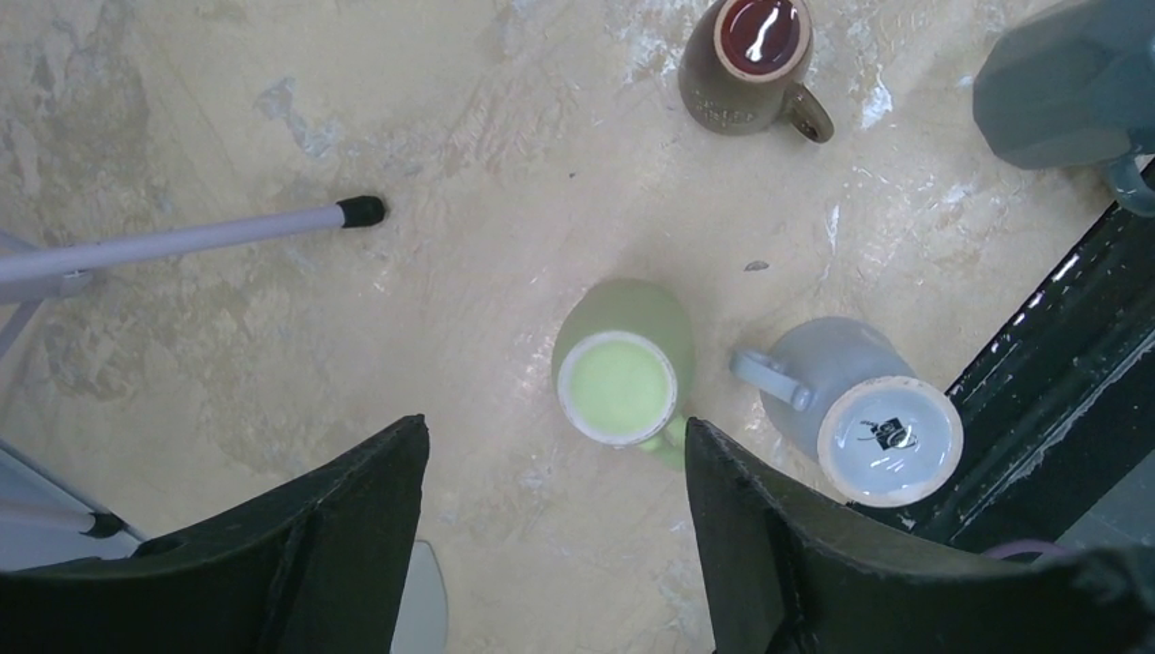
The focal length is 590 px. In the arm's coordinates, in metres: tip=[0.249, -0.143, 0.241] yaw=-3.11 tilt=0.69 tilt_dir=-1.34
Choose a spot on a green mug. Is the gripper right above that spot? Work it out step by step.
Green mug: at (620, 368)
Where the gripper would land: (611, 337)
Error right in the picture ≈ 0.005 m
Error up in the picture ≈ -0.015 m
Picture right, in the arm's axes = (cos(yaw), sin(yaw)) = (cos(-3.11), sin(-3.11)) = (-1.000, -0.032)
Picture up, in the arm's axes = (-sin(yaw), cos(yaw)) = (0.032, -1.000)
Move = error right × picture right + error up × picture up = 0.005 × (-1.000, -0.032) + (-0.015) × (0.032, -1.000) = (-0.005, 0.015) m
Target = tip + move = (0.249, -0.143) + (-0.005, 0.015) = (0.244, -0.128) m
Length of the move = √((-0.005)² + 0.015²) = 0.016 m
Lined up (within 0.02 m)? 0.016 < 0.02, so yes
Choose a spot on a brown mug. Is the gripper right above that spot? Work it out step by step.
Brown mug: at (749, 60)
Where the gripper would land: (611, 337)
Error right in the picture ≈ 0.059 m
Error up in the picture ≈ 0.123 m
Picture right, in the arm's axes = (cos(yaw), sin(yaw)) = (cos(-3.11), sin(-3.11)) = (-1.000, -0.032)
Picture up, in the arm's axes = (-sin(yaw), cos(yaw)) = (0.032, -1.000)
Move = error right × picture right + error up × picture up = 0.059 × (-1.000, -0.032) + 0.123 × (0.032, -1.000) = (-0.055, -0.125) m
Target = tip + move = (0.249, -0.143) + (-0.055, -0.125) = (0.194, -0.268) m
Length of the move = √((-0.055)² + (-0.125)²) = 0.137 m
Lined up (within 0.02 m)? 0.137 ≥ 0.02, so no
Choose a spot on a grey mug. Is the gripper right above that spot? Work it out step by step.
Grey mug: at (873, 409)
Where the gripper would land: (611, 337)
Error right in the picture ≈ 0.125 m
Error up in the picture ≈ -0.034 m
Picture right, in the arm's axes = (cos(yaw), sin(yaw)) = (cos(-3.11), sin(-3.11)) = (-1.000, -0.032)
Picture up, in the arm's axes = (-sin(yaw), cos(yaw)) = (0.032, -1.000)
Move = error right × picture right + error up × picture up = 0.125 × (-1.000, -0.032) + (-0.034) × (0.032, -1.000) = (-0.126, 0.030) m
Target = tip + move = (0.249, -0.143) + (-0.126, 0.030) = (0.123, -0.113) m
Length of the move = √((-0.126)² + 0.030²) = 0.130 m
Lined up (within 0.02 m)? 0.130 ≥ 0.02, so no
